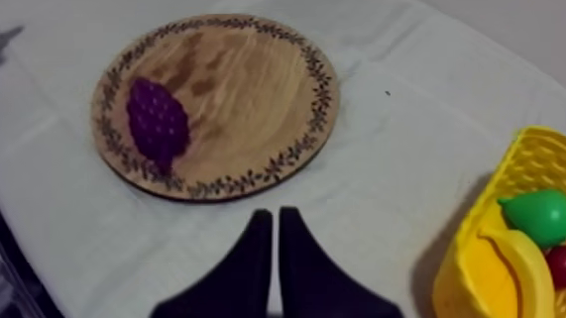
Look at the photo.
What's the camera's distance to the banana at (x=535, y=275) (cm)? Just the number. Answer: 29.6
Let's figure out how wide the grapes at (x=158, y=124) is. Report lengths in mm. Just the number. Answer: 64
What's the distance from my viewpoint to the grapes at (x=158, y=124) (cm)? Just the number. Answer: 36.4
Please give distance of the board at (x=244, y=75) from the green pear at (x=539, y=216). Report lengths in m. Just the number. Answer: 0.377
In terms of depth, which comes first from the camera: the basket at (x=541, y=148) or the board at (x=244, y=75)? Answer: basket
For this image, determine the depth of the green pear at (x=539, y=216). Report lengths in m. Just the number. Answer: 0.322
